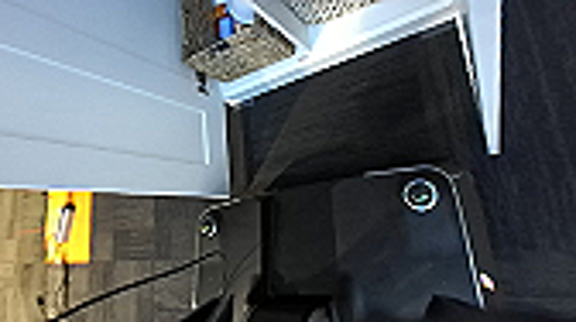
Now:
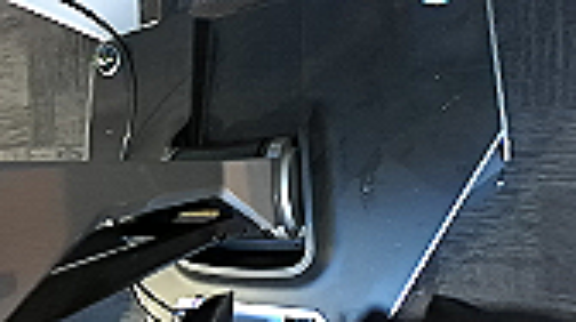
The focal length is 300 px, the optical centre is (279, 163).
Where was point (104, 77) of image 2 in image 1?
[206, 238]
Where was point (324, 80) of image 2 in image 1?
[349, 258]
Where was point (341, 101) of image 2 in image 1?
[362, 275]
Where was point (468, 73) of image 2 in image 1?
[450, 264]
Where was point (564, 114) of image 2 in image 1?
out of view
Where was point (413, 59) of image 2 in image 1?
[410, 249]
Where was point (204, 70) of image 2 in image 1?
[270, 236]
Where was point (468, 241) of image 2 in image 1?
out of view
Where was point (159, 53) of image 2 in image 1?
[240, 224]
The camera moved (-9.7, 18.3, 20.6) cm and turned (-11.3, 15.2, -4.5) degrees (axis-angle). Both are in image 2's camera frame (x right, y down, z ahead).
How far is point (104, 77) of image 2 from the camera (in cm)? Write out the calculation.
Same point in image 1: (206, 238)
Lens distortion: small
With the camera's turn undone = (206, 238) rotated by (11.3, -15.2, 4.5) degrees = (113, 172)
Disparity in y = 172 - 77 = 95 px
Pixels from centre = 172 - 163 = 9 px
Depth = (focal length * move down - pixels from centre * move ahead) / disparity = (300 * 18.3 - 9 * 20.6) / 95 = (5490 - 185.4) / 95 = 5304.6 / 95 = 55.8 cm
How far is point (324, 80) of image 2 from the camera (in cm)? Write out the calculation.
Same point in image 1: (349, 258)
Lens distortion: small
With the camera's turn undone = (349, 258) rotated by (11.3, -15.2, 4.5) degrees = (262, 196)
Disparity in y = 196 - 80 = 116 px
Pixels from centre = 196 - 163 = 33 px
Depth = (focal length * move down - pixels from centre * move ahead) / disparity = (300 * 18.3 - 33 * 20.6) / 116 = (5490 - 679.8) / 116 = 4810.2 / 116 = 41.5 cm
